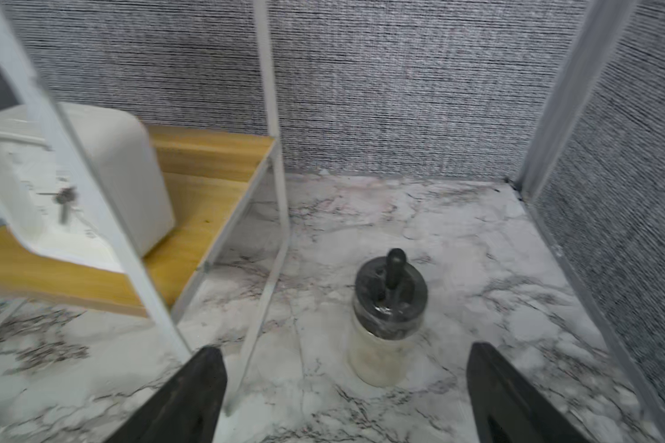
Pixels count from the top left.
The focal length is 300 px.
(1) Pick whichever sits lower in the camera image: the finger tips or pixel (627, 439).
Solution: pixel (627, 439)
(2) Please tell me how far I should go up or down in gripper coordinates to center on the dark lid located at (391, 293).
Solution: 0.092m down
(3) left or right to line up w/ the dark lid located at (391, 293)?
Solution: right
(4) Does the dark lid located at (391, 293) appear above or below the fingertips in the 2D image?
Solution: above
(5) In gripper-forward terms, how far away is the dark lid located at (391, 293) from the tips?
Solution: 0.125m
